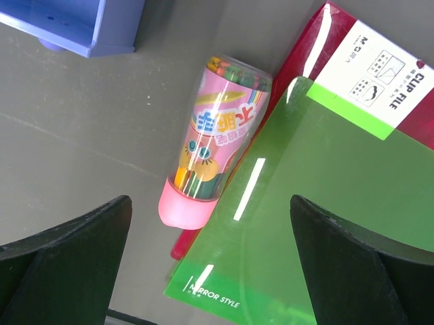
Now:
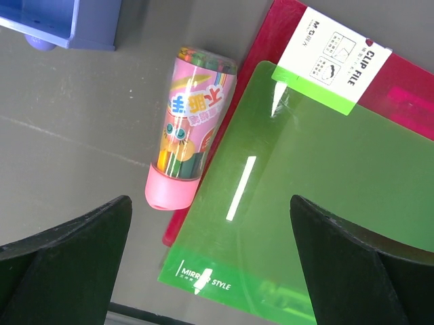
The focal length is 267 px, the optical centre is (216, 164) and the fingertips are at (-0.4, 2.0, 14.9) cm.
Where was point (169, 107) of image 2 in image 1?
[193, 123]
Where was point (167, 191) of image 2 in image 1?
[182, 211]
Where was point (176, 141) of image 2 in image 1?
[199, 160]
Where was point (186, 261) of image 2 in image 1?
[194, 277]
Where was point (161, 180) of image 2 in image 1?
[177, 198]
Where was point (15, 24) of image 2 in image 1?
[27, 26]
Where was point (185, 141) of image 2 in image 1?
[209, 161]
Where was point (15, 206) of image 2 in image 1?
[15, 208]
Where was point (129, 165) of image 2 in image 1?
[140, 175]
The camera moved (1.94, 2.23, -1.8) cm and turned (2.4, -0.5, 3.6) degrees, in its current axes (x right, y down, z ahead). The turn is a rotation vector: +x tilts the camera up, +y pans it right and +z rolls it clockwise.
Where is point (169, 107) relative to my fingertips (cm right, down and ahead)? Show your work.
In image 1: (193, 123)
Lens distortion: small
Corrected for the turn = (193, 123) rotated by (-2.4, 0.5, -3.6) degrees = (193, 136)
Disparity in y = 136 - 107 = 29 px
Pixels from centre = 136 - 164 = -28 px
Depth = (focal length * move down - pixels from centre * move ahead) / disparity = (267 * 2.23 - (-28) * (-1.8)) / 29 = (595.41 - 50.4) / 29 = 545.01 / 29 = 18.8 cm
Right of the camera = (x - centre x) * depth / focal length = (169 - 216) * 18.8 / 267 = -3.3 cm
Down from the camera = (y - centre y) * depth / focal length = (107 - 164) * 18.8 / 267 = -4.0 cm
Offset = (right, down, depth) - fingertips = (-3.3, -4.0, 18.8) - (-0.4, 2.0, 14.9) = (-2.9, -6.0, 3.9) cm
Would the fingertips close on that exact spot? no
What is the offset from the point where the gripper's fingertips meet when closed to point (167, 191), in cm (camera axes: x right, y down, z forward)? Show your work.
In image 1: (182, 211)
Lens distortion: small
Corrected for the turn = (182, 211) rotated by (-2.4, 0.5, -3.6) degrees = (187, 225)
Disparity in y = 225 - 191 = 34 px
Pixels from centre = 225 - 164 = 61 px
Depth = (focal length * move down - pixels from centre * move ahead) / disparity = (267 * 2.23 - 61 * (-1.8)) / 34 = (595.41 - (-109.8)) / 34 = 705.21 / 34 = 20.7 cm
Right of the camera = (x - centre x) * depth / focal length = (167 - 216) * 20.7 / 267 = -3.8 cm
Down from the camera = (y - centre y) * depth / focal length = (191 - 164) * 20.7 / 267 = 2.1 cm
Offset = (right, down, depth) - fingertips = (-3.8, 2.1, 20.7) - (-0.4, 2.0, 14.9) = (-3.4, 0.1, 5.8) cm
Would the fingertips close on that exact spot? no
